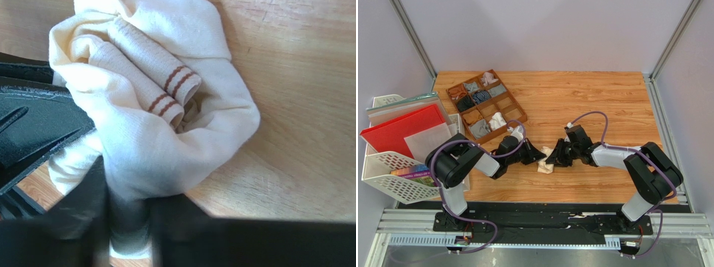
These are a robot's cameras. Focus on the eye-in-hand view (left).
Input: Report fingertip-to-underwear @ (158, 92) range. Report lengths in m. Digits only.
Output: 0.053
